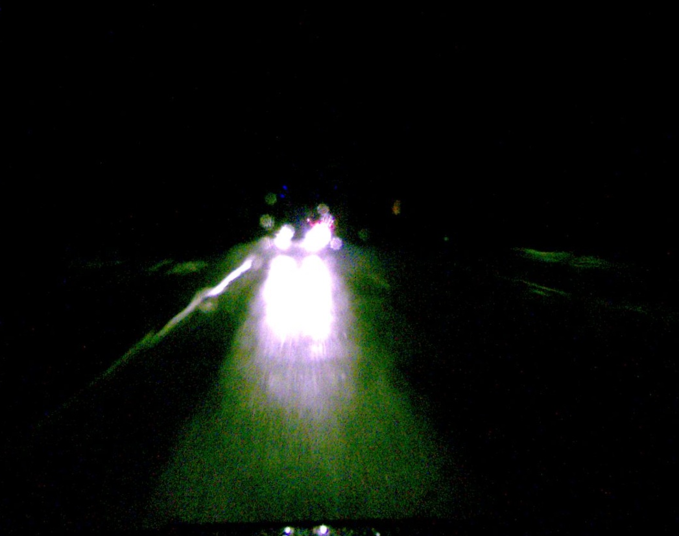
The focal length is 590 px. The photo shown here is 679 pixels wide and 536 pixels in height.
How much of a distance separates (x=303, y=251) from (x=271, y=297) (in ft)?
49.8

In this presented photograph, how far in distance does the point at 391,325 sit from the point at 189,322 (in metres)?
3.30

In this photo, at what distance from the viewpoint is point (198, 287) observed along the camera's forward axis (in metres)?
13.7

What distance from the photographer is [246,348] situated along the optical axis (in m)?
7.73

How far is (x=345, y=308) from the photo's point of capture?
433 inches

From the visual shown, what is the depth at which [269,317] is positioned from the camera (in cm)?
1007

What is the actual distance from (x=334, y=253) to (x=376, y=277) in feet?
33.4

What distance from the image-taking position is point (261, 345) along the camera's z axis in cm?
780

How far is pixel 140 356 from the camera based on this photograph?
275 inches

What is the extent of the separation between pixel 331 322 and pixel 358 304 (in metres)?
1.81

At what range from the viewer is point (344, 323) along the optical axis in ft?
31.0

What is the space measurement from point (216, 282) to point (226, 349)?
7153mm

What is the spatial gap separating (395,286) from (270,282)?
11.6ft

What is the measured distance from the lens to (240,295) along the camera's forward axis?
1320 centimetres

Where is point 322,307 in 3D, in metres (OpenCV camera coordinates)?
(-0.32, 0.74, 11.11)

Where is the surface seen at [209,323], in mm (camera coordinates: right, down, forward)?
(-2123, 914, 9593)

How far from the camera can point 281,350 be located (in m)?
7.51

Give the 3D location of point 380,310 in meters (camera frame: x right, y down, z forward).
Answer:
(0.72, 0.75, 10.55)
